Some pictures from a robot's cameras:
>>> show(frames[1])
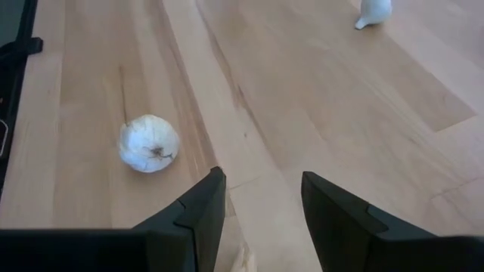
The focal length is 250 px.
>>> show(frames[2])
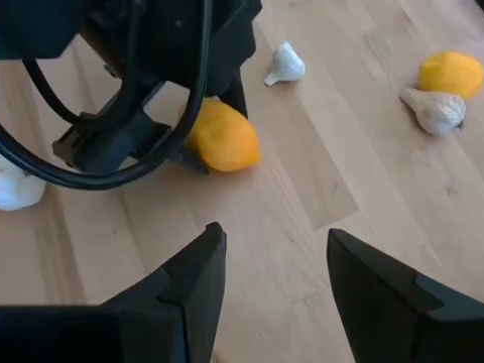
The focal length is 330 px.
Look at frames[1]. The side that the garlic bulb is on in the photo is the left.
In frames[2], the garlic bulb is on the right.
